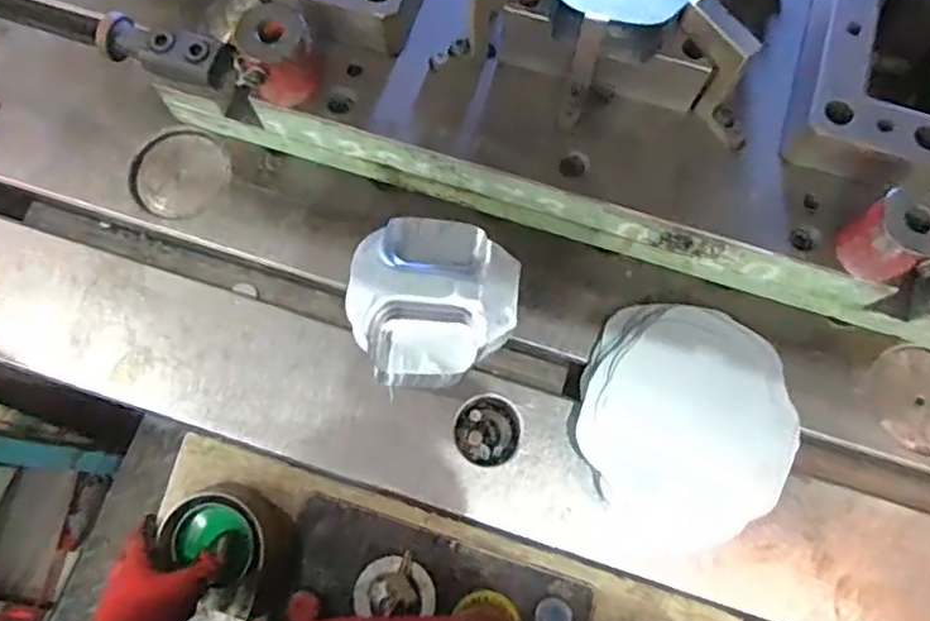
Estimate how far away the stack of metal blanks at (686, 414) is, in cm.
53.7
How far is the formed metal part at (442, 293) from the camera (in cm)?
49.5
